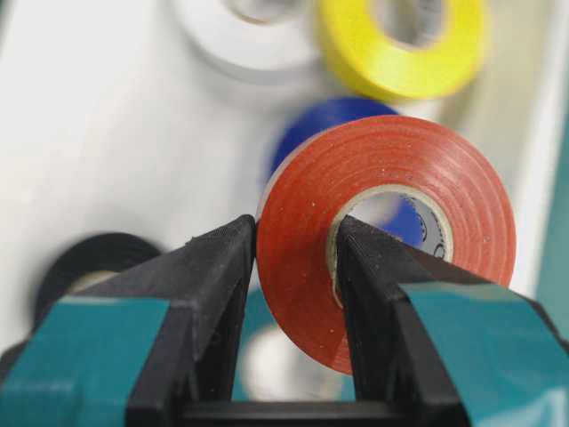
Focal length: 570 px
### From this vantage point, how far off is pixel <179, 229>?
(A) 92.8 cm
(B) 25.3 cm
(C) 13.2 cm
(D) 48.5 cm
B

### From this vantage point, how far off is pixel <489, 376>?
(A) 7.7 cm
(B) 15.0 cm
A

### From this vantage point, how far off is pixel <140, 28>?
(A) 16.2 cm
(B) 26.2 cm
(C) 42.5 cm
B

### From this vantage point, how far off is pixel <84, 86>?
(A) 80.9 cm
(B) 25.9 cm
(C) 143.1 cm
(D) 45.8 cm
B

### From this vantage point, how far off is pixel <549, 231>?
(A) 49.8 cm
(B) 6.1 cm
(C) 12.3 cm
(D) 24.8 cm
D

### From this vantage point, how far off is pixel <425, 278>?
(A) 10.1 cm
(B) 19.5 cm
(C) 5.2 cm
A

